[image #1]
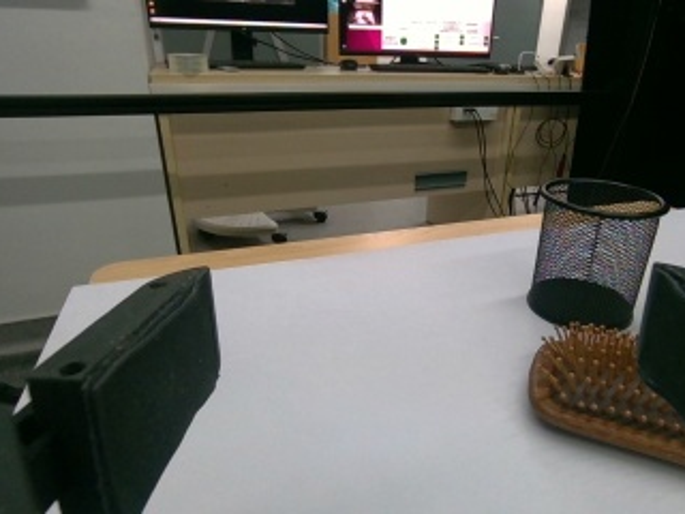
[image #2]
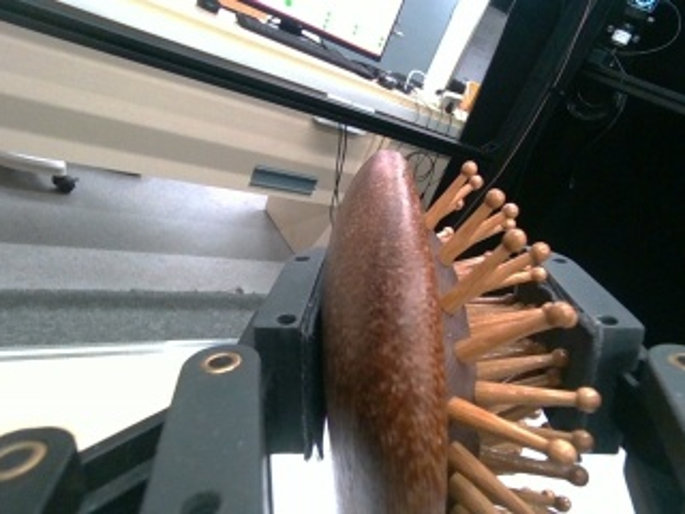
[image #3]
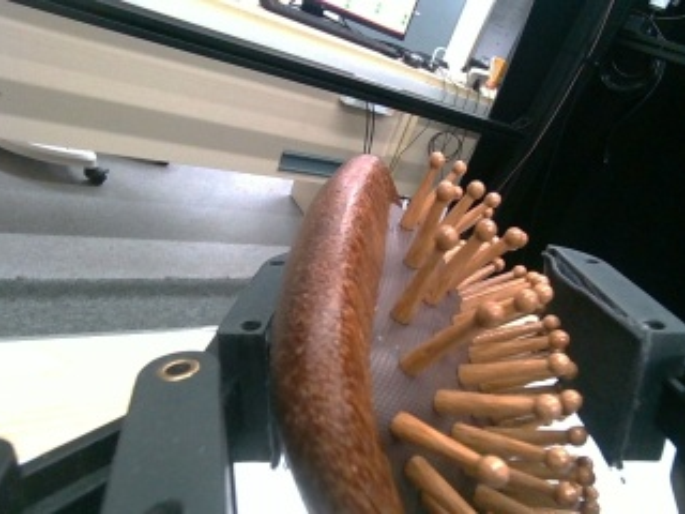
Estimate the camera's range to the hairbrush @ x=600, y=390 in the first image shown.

24.2 cm

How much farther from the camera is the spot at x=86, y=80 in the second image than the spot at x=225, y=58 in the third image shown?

22.7 cm

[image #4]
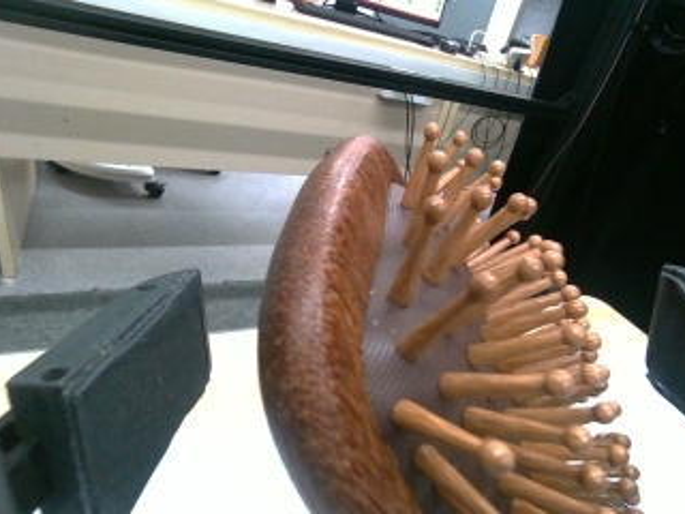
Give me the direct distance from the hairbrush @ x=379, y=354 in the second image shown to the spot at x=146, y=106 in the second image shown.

124.1 cm

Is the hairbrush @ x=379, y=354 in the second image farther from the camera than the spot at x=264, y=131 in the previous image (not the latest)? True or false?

False

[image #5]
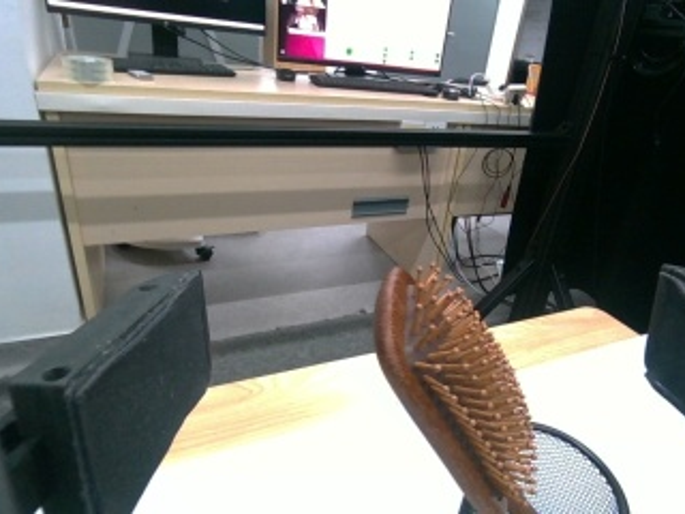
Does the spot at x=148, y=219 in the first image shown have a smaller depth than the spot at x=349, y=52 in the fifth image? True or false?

True

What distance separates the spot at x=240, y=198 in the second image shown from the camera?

210.3 cm

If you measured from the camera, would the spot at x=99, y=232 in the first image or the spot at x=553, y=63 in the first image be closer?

The spot at x=99, y=232 in the first image

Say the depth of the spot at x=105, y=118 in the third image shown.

112.5 cm

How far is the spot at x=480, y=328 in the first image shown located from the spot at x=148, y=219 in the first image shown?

124.6 cm

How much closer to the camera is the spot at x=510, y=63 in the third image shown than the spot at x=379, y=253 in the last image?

91.3 cm

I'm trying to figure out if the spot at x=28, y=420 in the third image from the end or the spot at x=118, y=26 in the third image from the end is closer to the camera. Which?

The spot at x=28, y=420 in the third image from the end

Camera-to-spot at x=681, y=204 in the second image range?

107.2 cm

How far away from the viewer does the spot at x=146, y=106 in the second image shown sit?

114.9 cm

